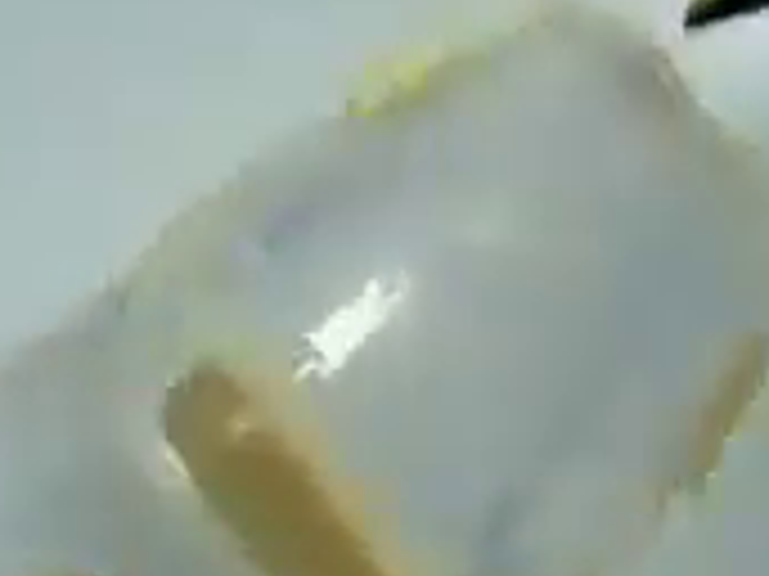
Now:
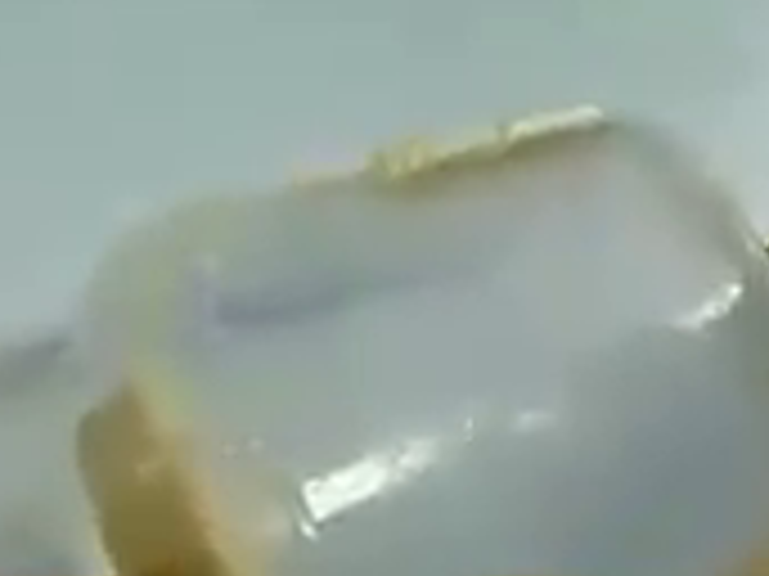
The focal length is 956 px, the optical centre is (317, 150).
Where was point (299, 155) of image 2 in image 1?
[245, 78]
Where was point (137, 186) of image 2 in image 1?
[112, 151]
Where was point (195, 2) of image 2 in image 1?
out of view
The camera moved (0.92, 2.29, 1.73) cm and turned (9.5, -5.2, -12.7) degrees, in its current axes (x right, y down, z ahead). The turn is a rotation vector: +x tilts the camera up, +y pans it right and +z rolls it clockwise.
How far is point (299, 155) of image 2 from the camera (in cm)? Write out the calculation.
In image 1: (245, 78)
Lens distortion: small
Without the rotation = (245, 78) rotated by (-9.5, 5.2, 12.7) degrees = (331, 231)
Shift in y = 231 - 155 = 76 px
Pixels from centre = 231 - 150 = 81 px
Depth = (focal length × move down - pixels from centre × move ahead) / shift = (956 × 2.29 - 81 × 1.73) / 76 = (2189.24 - 140.13) / 76 = 2049.11 / 76 = 27.0 cm
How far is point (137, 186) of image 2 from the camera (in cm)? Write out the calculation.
In image 1: (112, 151)
Lens distortion: small
Without the rotation = (112, 151) rotated by (-9.5, 5.2, 12.7) degrees = (186, 273)
Shift in y = 273 - 186 = 87 px
Pixels from centre = 273 - 150 = 123 px
Depth = (focal length × move down - pixels from centre × move ahead) / shift = (956 × 2.29 - 123 × 1.73) / 87 = (2189.24 - 212.79) / 87 = 1976.45 / 87 = 22.7 cm
